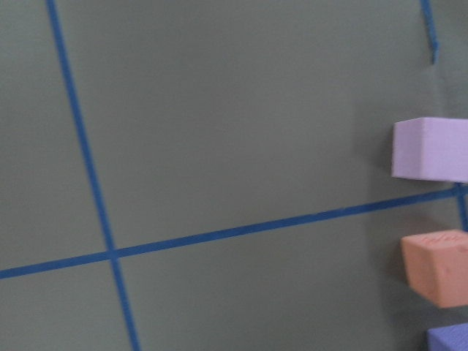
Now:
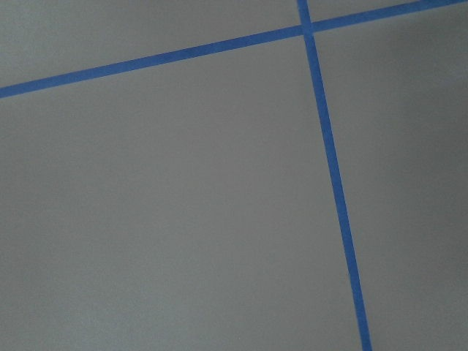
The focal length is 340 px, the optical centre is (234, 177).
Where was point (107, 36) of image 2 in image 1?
out of view
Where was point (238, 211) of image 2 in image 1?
out of view
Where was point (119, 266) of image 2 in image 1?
out of view
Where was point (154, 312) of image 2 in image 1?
out of view
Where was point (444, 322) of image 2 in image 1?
out of view
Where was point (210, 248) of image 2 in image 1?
out of view
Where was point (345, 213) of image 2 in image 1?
out of view
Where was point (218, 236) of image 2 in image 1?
out of view
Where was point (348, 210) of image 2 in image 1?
out of view
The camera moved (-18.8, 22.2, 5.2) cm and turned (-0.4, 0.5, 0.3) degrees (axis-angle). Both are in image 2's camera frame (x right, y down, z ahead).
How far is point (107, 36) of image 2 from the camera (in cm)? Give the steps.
Match in image 1: out of view, so can't triangulate
Depth by eye ~ 33.1 cm
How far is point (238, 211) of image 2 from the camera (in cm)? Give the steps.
Match in image 1: out of view, so can't triangulate
Depth by eye ~ 34.3 cm
